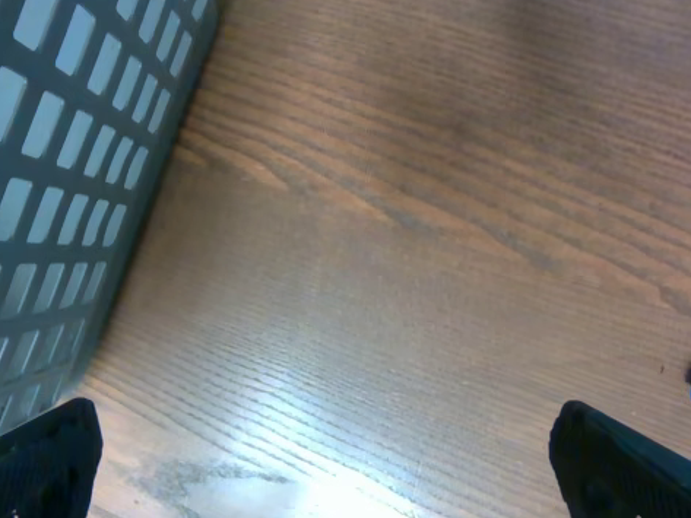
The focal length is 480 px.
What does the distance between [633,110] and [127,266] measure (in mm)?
350

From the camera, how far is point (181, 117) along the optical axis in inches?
13.00

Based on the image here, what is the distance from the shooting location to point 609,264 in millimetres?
301

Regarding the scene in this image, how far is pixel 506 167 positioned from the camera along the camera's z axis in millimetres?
310

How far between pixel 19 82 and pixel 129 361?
7.94 inches

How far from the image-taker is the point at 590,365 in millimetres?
299

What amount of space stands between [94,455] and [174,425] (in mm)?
244

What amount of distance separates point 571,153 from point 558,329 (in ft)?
0.364

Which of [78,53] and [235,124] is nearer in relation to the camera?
[78,53]

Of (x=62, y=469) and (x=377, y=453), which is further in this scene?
(x=377, y=453)

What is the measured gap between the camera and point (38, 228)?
0.735 ft

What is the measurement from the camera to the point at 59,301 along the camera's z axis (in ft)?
0.863

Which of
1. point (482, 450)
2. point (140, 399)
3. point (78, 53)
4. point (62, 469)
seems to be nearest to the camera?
point (62, 469)

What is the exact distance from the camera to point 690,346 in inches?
11.61

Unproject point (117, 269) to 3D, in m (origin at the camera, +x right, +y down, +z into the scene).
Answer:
(-0.157, 0.007, 0.319)

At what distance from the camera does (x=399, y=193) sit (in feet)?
1.033

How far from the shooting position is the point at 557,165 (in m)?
0.307

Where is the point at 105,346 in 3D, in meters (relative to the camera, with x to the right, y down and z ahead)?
(-0.171, 0.063, 0.329)

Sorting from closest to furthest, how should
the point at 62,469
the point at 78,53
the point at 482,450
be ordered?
the point at 62,469
the point at 78,53
the point at 482,450

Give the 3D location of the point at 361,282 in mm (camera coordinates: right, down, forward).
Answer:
(10, 15, 314)

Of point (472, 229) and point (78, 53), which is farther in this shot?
point (472, 229)

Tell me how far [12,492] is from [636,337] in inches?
12.73

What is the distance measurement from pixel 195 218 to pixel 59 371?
13.1 centimetres
